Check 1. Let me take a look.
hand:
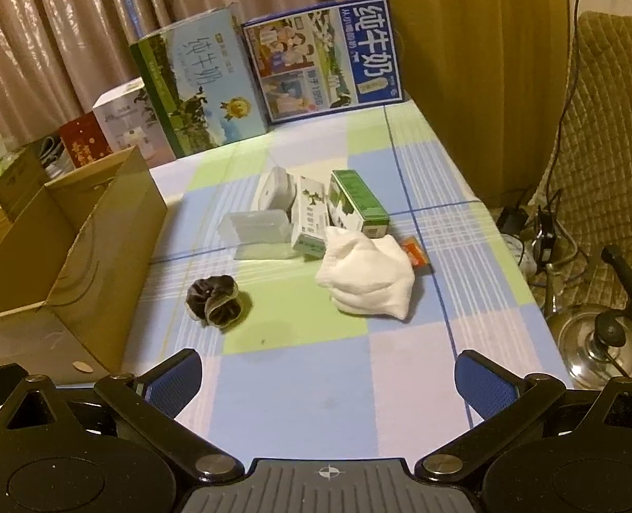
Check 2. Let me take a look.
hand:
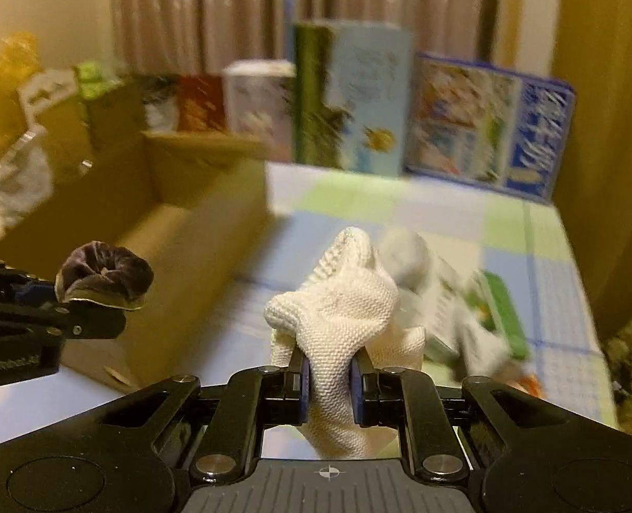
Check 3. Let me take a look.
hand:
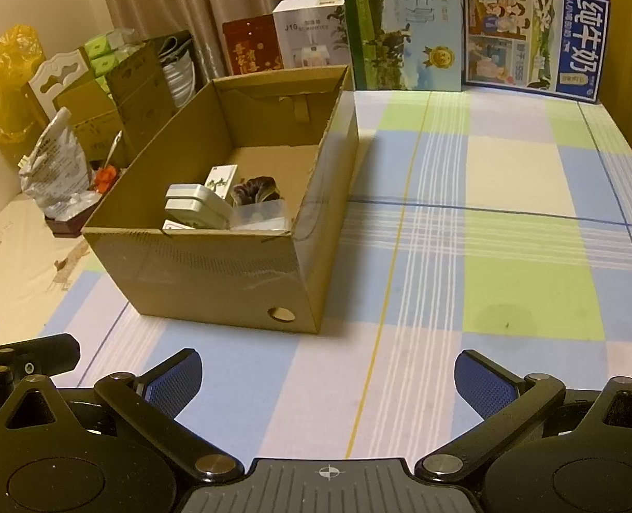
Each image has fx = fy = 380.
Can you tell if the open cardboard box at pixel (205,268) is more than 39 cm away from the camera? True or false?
false

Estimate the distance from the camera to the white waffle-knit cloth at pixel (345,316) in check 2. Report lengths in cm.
~13 cm

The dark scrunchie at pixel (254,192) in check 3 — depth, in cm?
~45 cm

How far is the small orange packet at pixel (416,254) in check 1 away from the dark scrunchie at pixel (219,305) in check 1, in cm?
~21 cm

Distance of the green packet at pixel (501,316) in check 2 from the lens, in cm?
~33 cm

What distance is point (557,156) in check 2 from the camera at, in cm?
~56 cm

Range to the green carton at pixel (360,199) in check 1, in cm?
~42 cm

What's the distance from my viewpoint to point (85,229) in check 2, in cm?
~45 cm

